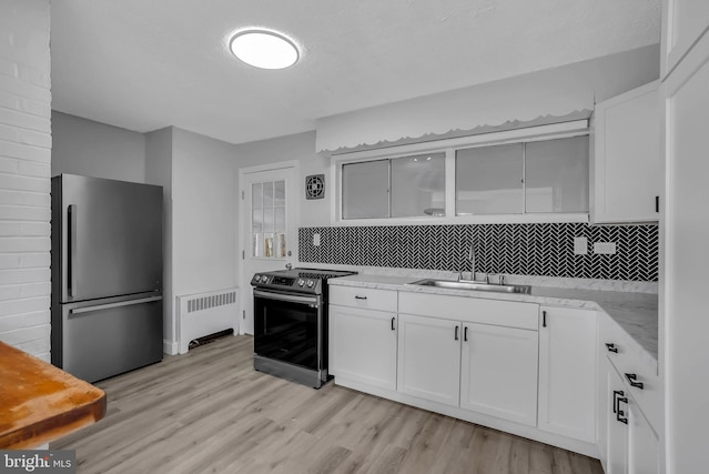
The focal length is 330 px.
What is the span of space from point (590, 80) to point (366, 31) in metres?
1.47

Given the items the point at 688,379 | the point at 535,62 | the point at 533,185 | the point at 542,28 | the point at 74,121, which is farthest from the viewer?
the point at 74,121

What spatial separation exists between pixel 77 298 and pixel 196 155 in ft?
6.06

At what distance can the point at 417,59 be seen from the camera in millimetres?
2147

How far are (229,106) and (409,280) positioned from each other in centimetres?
221

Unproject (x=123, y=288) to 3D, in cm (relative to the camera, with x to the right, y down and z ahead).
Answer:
(-206, 46, 296)

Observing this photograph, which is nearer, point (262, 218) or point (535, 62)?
point (535, 62)

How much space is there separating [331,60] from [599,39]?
1578 millimetres

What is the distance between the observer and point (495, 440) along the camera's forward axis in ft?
6.74

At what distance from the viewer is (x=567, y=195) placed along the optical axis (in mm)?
2497

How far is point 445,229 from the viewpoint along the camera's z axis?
286cm

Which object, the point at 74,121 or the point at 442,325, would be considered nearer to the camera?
the point at 442,325

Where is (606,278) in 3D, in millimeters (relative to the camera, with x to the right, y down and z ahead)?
(1703, 278, 2250)

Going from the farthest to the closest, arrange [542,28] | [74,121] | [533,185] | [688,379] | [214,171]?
[214,171], [74,121], [533,185], [542,28], [688,379]

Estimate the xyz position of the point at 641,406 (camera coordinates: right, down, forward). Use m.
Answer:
(0.95, 0.56, 1.09)

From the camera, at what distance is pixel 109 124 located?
136 inches

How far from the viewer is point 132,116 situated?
321cm

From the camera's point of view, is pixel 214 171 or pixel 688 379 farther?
pixel 214 171

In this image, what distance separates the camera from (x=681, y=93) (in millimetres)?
792

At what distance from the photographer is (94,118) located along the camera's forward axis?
10.7ft

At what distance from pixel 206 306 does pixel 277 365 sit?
1357mm

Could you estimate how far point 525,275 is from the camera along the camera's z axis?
99.4 inches

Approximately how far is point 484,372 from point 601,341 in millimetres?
698
